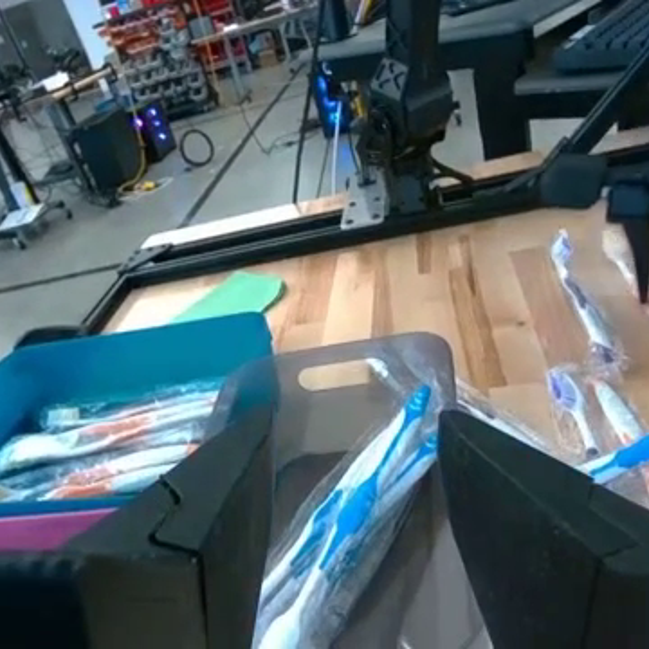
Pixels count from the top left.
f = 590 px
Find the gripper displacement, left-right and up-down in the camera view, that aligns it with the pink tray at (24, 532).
17.1 centimetres left / 16.7 centimetres down.
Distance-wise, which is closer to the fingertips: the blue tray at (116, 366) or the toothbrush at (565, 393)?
The toothbrush.
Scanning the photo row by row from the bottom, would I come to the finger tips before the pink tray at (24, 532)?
No.
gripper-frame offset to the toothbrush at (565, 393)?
15.6 centimetres right / 11.1 centimetres down / 24.1 centimetres forward.
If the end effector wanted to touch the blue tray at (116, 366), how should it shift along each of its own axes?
17.4 centimetres left / 14.7 centimetres down / 36.6 centimetres forward.
